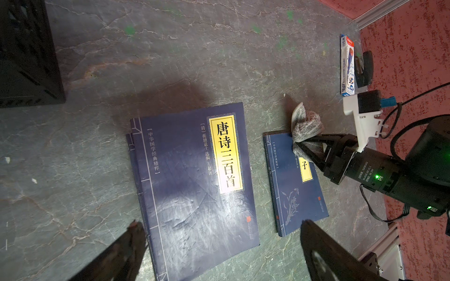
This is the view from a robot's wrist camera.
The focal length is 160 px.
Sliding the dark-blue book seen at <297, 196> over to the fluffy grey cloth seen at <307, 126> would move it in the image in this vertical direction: up.
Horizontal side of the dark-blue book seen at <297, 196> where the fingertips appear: left
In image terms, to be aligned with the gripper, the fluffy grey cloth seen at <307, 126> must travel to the left.
